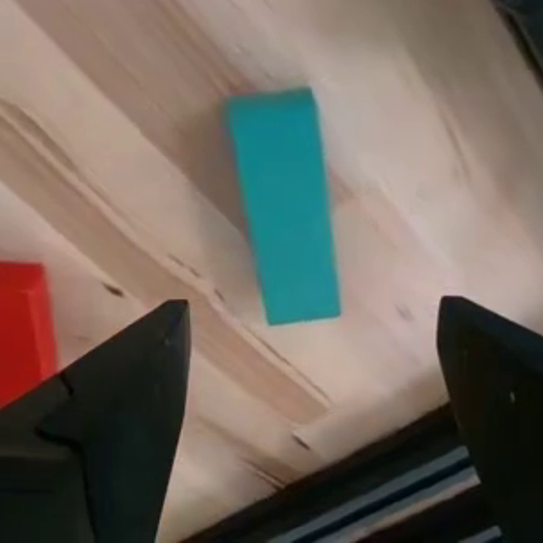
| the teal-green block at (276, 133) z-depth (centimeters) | 15.4 |
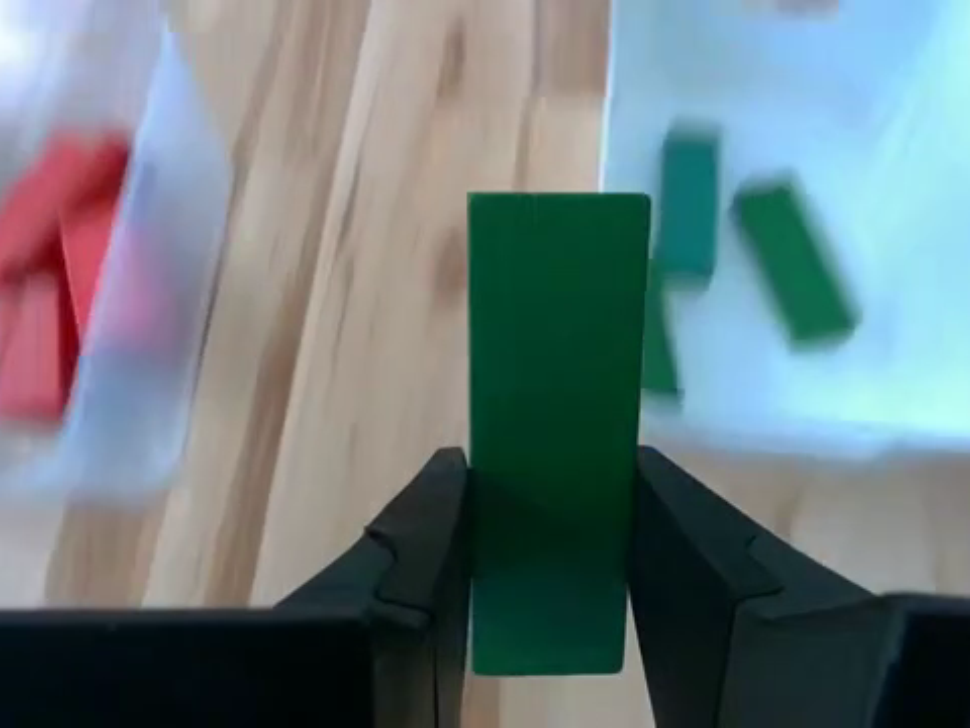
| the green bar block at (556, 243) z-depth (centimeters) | 8.9 |
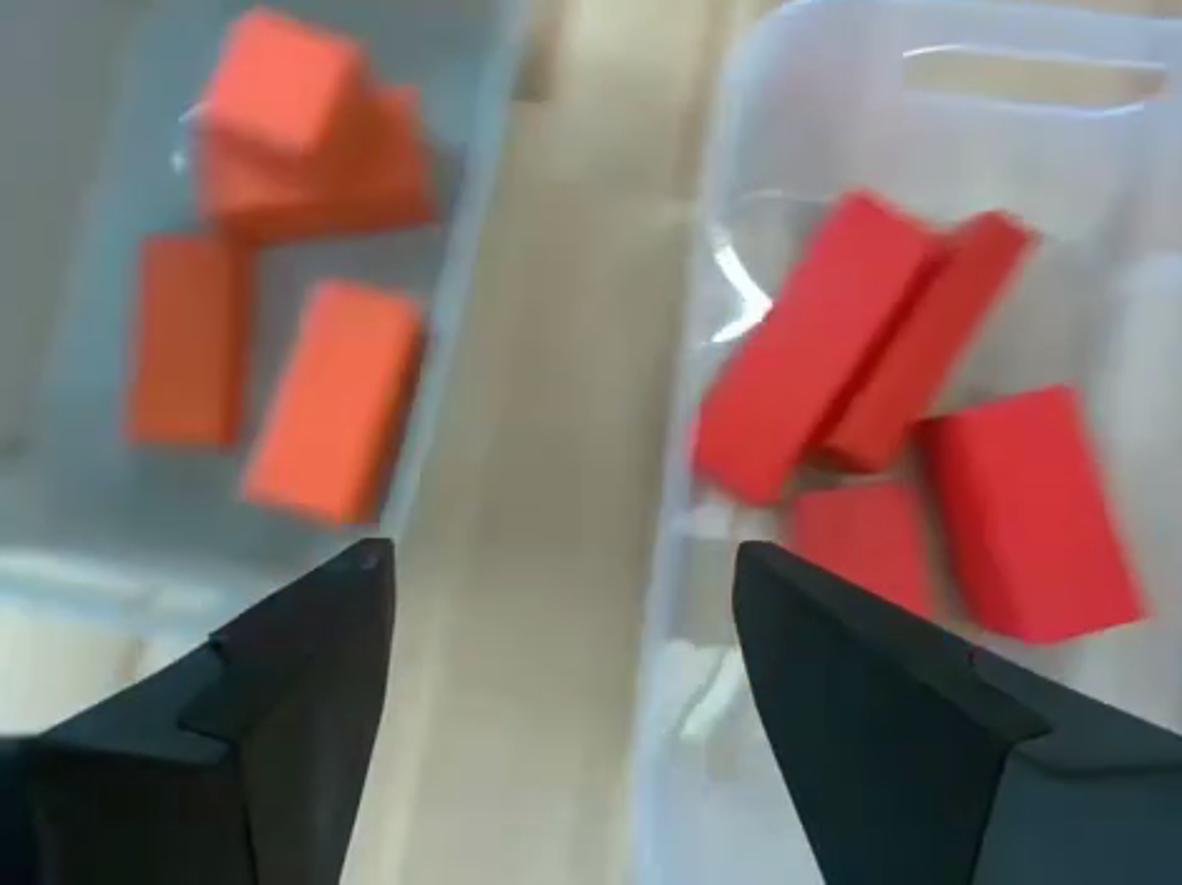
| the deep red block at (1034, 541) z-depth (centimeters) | 20.1 |
